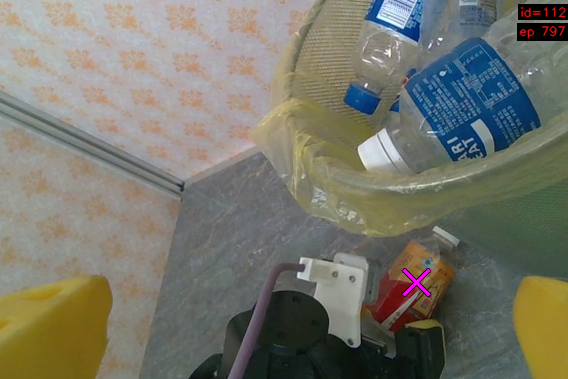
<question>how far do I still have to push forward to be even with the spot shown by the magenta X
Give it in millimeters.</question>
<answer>Roughly 234 millimeters.</answer>
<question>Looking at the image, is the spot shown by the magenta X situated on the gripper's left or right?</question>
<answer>I'd say right.</answer>
